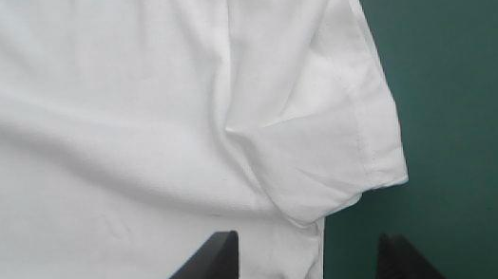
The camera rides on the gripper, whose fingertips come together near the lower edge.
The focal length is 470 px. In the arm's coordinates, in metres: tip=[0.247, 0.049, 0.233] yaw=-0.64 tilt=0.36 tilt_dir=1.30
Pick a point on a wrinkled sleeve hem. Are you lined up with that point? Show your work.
Wrinkled sleeve hem: pixel (327, 160)
Going straight down, the gripper lands at: (335, 199)
Gap right in the image ≈ -0.004 m
Gap up in the image ≈ 0.019 m
Image right, in the arm's axes = (cos(yaw), sin(yaw)) = (cos(-0.64), sin(-0.64)) = (0.802, -0.597)
Image up, in the arm's axes = (-sin(yaw), cos(yaw)) = (0.597, 0.802)
Move = gap right · image right + gap up · image up = -0.004 · (0.802, -0.597) + 0.019 · (0.597, 0.802) = (0.008, 0.018) m
New position = tip + move = (0.247, 0.049) + (0.008, 0.018) = (0.255, 0.067) m
Length of the move = √(0.008² + 0.018²) = 0.01970 m
Lined up (within 0.02 m)? 0.01970 < 0.02, so yes
